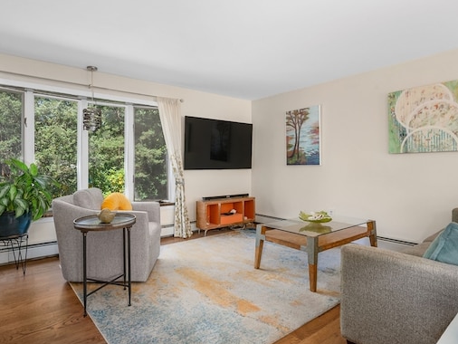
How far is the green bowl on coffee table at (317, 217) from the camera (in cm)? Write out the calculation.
Edge pixels: (298, 217), (331, 216)
Physical size ≈ 37.9 cm
Size in the image = √((331 - 298)² + (217 - 216)²) = 33 px
Focal length ≈ 290 px
Depth = focal length × physical size / size in the image = 290 × 37.9 / 33 = 333.1 cm
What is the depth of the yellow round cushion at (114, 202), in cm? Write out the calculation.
Edge pixels: (101, 205), (132, 205)
Physical size ≈ 35.0 cm
Size in the image = 132 - 101 = 31 px
Depth = focal length × physical size / size in the image = 290 × 35.0 / 31 = 327.4 cm
